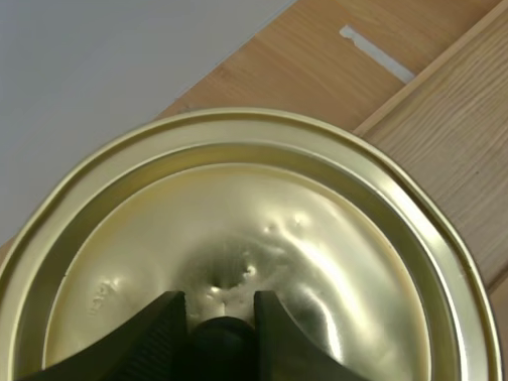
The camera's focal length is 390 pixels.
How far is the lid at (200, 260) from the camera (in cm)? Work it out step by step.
Physical span ≈ 16.1 cm
Endpoints: (17, 238), (484, 295)
Span in pixels = √((484 - 17)² + (295 - 238)²) = 470 px
Depth = focal length × physical span / span in pixels = 390 × 16.1 / 470 = 13.4 cm
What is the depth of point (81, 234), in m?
0.15
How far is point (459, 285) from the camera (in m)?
0.12
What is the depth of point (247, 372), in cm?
10.7
